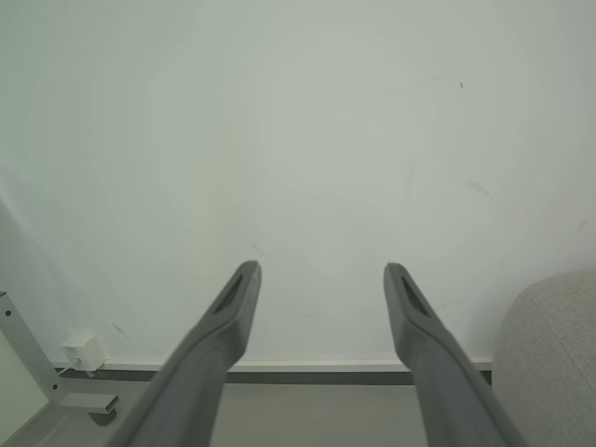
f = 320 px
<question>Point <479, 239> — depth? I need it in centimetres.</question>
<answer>52.0 cm.</answer>
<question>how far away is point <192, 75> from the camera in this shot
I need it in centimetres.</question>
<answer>54.1 cm.</answer>
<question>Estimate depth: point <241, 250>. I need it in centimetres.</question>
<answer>64.8 cm.</answer>
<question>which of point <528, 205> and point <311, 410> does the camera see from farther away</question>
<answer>Point <311, 410>.</answer>
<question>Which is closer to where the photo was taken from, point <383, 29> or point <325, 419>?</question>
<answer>Point <383, 29>.</answer>
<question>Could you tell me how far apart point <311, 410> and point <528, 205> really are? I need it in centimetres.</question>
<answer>57.7 cm.</answer>
